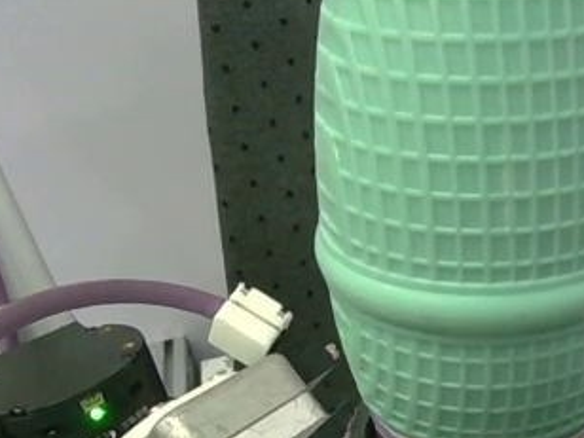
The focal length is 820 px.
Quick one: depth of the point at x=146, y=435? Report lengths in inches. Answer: 8.5 inches
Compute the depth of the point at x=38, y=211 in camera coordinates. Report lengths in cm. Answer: 74.2 centimeters
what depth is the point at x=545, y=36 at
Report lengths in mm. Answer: 83 millimeters
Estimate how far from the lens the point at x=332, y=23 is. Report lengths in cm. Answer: 9.3 centimeters
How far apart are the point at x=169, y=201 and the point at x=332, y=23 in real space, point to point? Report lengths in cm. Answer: 66.8 centimeters
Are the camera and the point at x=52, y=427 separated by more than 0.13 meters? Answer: yes
